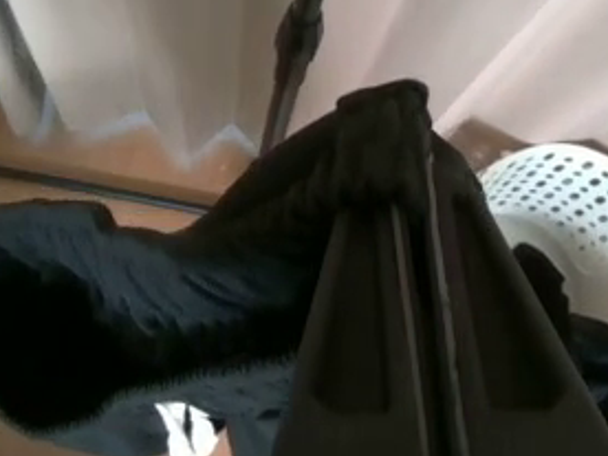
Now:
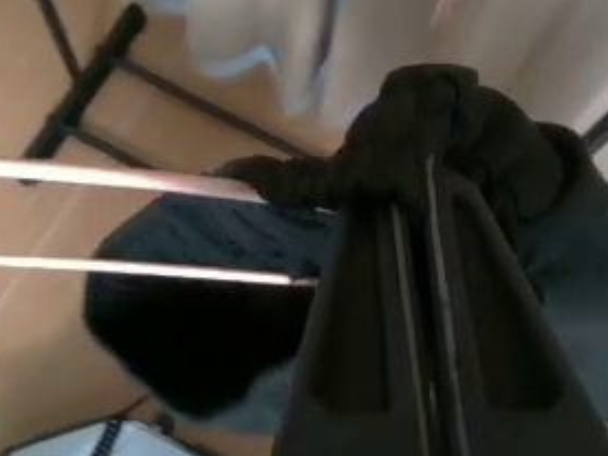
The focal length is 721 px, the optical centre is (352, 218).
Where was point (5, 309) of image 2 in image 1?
out of view
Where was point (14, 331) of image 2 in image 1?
out of view
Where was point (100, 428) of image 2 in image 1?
out of view
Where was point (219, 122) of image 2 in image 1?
out of view
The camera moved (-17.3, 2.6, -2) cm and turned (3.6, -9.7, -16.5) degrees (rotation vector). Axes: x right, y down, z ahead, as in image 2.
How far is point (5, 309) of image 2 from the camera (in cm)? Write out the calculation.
Match in image 1: out of view, so can't triangulate
Depth: about 123.0 cm
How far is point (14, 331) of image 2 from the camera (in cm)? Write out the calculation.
Match in image 1: out of view, so can't triangulate
Depth: about 122.2 cm
